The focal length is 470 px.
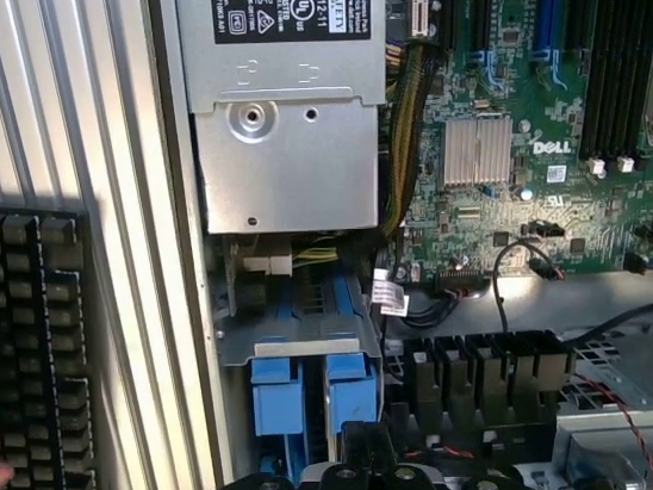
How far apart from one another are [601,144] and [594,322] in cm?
14.3

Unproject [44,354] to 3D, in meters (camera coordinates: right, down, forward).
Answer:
(-0.198, 0.077, 0.326)

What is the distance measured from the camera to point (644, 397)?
0.968 feet

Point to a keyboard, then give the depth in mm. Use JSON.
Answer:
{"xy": [17, 368], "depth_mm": 326}

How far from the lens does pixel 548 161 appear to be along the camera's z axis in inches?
12.38

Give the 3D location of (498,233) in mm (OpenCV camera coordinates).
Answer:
(120, -8, 327)

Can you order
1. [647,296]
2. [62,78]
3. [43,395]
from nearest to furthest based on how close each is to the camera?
[62,78]
[43,395]
[647,296]

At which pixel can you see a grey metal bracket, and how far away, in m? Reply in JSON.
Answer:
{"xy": [294, 341], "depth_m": 0.196}

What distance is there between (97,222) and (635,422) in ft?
1.249

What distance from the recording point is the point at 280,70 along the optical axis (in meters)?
0.153

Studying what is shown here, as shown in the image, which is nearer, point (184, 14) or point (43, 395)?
point (184, 14)

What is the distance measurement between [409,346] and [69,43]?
0.947 ft

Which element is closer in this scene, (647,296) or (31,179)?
(31,179)

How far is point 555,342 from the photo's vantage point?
0.287 m

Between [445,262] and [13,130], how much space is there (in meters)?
0.307

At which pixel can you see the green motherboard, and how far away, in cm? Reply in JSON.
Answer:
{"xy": [507, 141], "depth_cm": 29.9}

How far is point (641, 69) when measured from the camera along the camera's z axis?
0.293m

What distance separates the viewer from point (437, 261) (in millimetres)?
331

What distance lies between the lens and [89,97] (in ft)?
1.012

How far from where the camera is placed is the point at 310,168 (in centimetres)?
16.4
